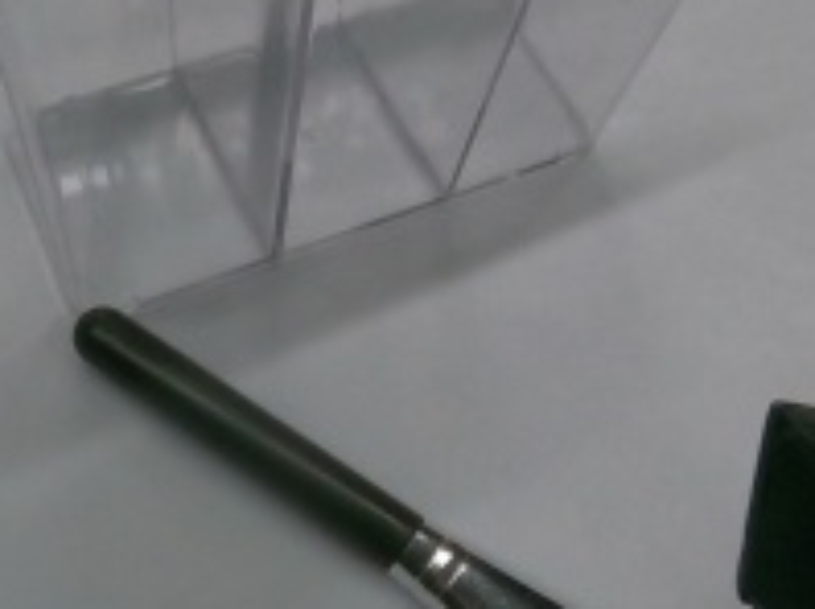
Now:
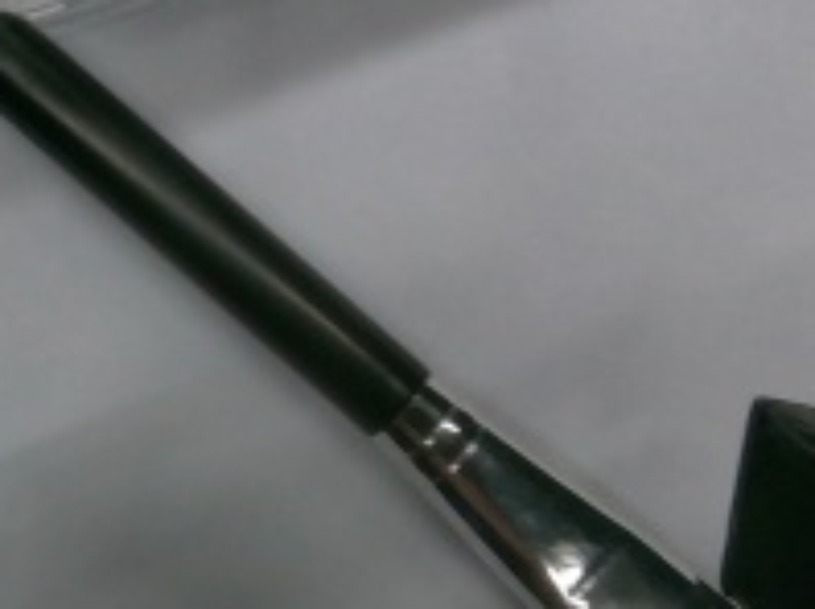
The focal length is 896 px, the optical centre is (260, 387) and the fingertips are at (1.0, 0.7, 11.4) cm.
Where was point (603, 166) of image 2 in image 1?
[516, 380]
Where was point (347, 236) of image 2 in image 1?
[350, 439]
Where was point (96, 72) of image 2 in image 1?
[169, 341]
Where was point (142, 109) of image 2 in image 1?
[203, 363]
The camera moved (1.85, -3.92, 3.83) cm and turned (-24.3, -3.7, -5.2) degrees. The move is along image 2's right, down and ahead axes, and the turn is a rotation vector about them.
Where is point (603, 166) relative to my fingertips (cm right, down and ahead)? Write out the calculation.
Same point in image 1: (516, 380)
Lens distortion: small
Without the rotation = (516, 380) rotated by (24.3, 3.7, 5.2) degrees = (627, 0)
Parallax in y = 0 - 166 = -166 px
Pixels from centre = 0 - 387 = -387 px
Depth = (focal length * move down - pixels from centre * move ahead) / parallax = (896 * (-3.92) - (-387) * 3.83) / (-166) = (-3512.32 - (-1482.21)) / (-166) = -2030.11 / (-166) = 12.2 cm
Right of the camera = (x - centre x) * depth / focal length = (603 - 260) * 12.2 / 896 = 4.7 cm
Down from the camera = (y - centre y) * depth / focal length = (166 - 387) * 12.2 / 896 = -3.0 cm
From the fingertips = (right, down, depth) - fingertips = (4.7, -3.0, 12.2) - (1.0, 0.7, 11.4) = (3.7, -3.7, 0.8) cm
Would the fingertips close on that exact spot? no
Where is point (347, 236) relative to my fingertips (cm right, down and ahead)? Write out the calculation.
Same point in image 1: (350, 439)
Lens distortion: small
Without the rotation = (350, 439) rotated by (24.3, 3.7, 5.2) degrees = (431, 54)
Parallax in y = 54 - 236 = -182 px
Pixels from centre = 54 - 387 = -333 px
Depth = (focal length * move down - pixels from centre * move ahead) / parallax = (896 * (-3.92) - (-333) * 3.83) / (-182) = (-3512.32 - (-1275.39)) / (-182) = -2236.93 / (-182) = 12.3 cm
Right of the camera = (x - centre x) * depth / focal length = (347 - 260) * 12.3 / 896 = 1.2 cm
Down from the camera = (y - centre y) * depth / focal length = (236 - 387) * 12.3 / 896 = -2.1 cm
From the fingertips = (right, down, depth) - fingertips = (1.2, -2.1, 12.3) - (1.0, 0.7, 11.4) = (0.2, -2.8, 0.9) cm
Would the fingertips close on that exact spot? no
